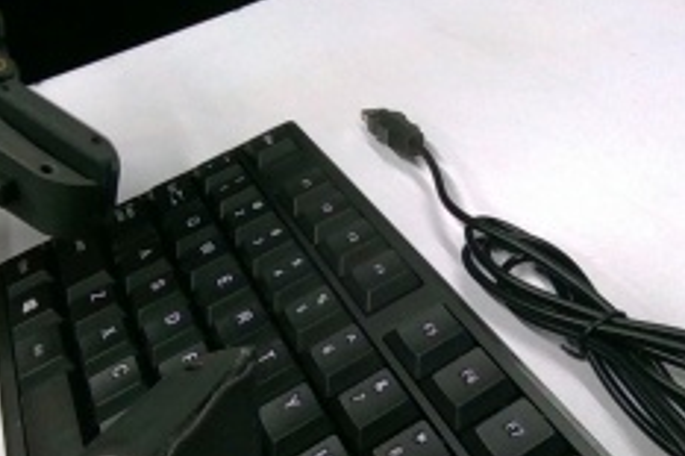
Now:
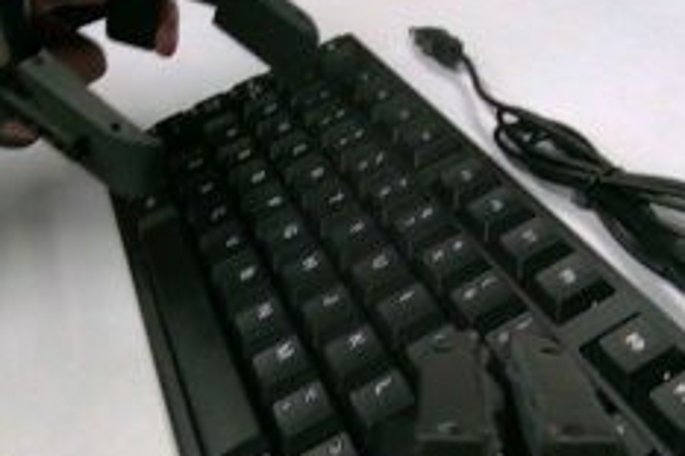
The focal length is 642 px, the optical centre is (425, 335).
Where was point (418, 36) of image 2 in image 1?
[372, 121]
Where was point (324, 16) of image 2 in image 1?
[263, 97]
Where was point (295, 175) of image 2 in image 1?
[218, 317]
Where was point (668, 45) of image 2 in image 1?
[659, 137]
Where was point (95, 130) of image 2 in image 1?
moved
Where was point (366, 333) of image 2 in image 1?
out of view
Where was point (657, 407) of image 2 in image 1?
out of view
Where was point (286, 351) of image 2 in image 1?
out of view
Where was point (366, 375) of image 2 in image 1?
out of view
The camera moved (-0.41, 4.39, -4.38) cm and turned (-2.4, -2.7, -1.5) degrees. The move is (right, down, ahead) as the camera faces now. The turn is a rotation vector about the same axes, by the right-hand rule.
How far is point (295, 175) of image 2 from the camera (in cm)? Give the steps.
Same point in image 1: (218, 317)
Lens distortion: small
With the camera's turn undone = (218, 317) rotated by (2.4, 2.7, 1.5) degrees = (251, 286)
Disparity in y = 286 - 175 = 111 px
Pixels from centre = 286 - 335 = -49 px
Depth = (focal length × move down - pixels from centre × move ahead) / disparity = (642 × 4.39 - (-49) × (-4.38)) / 111 = (2818.38 - 214.62) / 111 = 2603.76 / 111 = 23.5 cm
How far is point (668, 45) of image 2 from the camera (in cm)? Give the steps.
Same point in image 1: (659, 137)
Lens distortion: small
With the camera's turn undone = (659, 137) rotated by (2.4, 2.7, 1.5) degrees = (703, 110)
Disparity in y = 110 - 45 = 65 px
Pixels from centre = 110 - 335 = -225 px
Depth = (focal length × move down - pixels from centre × move ahead) / disparity = (642 × 4.39 - (-225) × (-4.38)) / 65 = (2818.38 - 985.5) / 65 = 1832.88 / 65 = 28.2 cm
